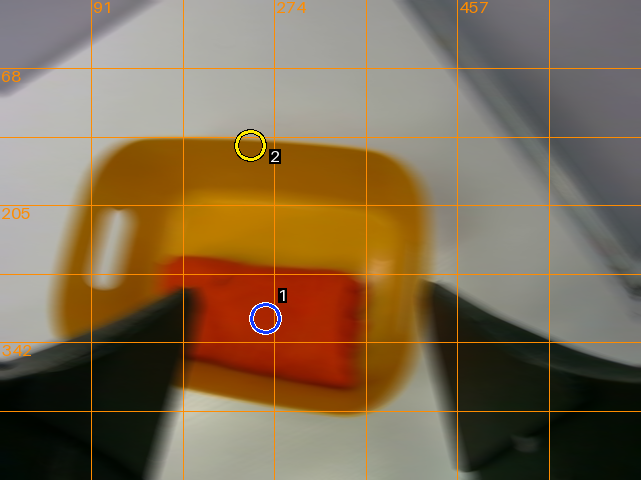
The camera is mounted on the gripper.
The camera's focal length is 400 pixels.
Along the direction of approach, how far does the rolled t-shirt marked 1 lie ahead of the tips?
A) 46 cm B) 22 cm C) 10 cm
C
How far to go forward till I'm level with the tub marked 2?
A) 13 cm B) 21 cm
B
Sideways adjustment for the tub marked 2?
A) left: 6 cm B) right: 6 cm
A
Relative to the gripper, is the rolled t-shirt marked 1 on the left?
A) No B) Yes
B
